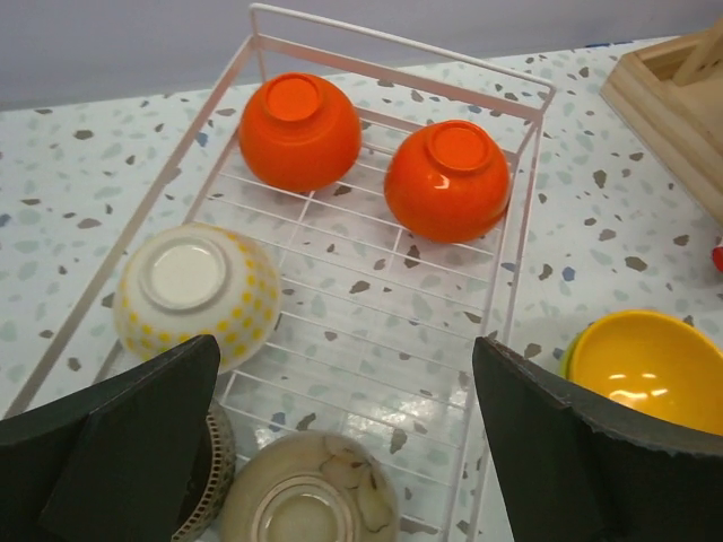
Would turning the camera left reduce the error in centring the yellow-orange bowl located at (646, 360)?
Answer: no
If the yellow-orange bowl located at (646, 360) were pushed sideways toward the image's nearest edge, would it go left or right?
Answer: right
